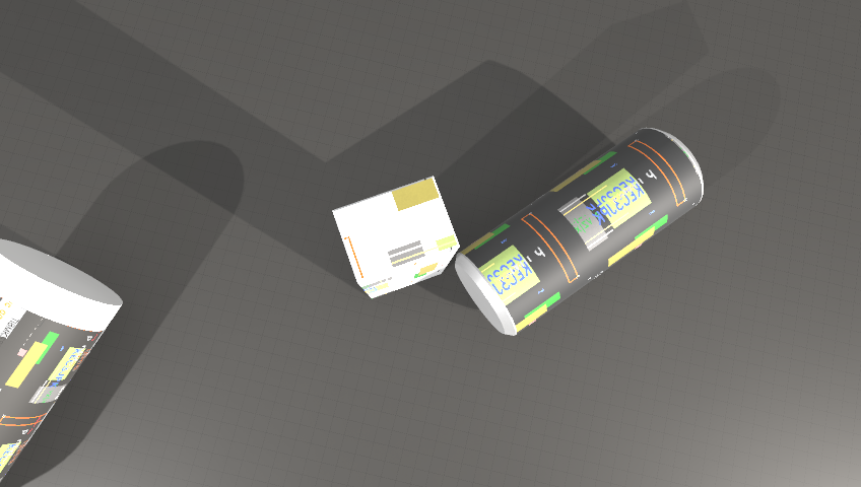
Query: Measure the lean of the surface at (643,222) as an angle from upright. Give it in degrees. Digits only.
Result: 53
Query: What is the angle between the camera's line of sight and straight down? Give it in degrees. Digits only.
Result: 9
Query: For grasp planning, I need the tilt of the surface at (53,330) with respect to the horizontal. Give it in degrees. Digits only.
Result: 50
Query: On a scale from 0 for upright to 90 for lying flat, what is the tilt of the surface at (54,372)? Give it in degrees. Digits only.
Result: 16
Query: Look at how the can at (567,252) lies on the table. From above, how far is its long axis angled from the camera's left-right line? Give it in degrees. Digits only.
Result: 35
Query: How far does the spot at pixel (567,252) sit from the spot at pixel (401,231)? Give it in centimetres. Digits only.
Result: 10
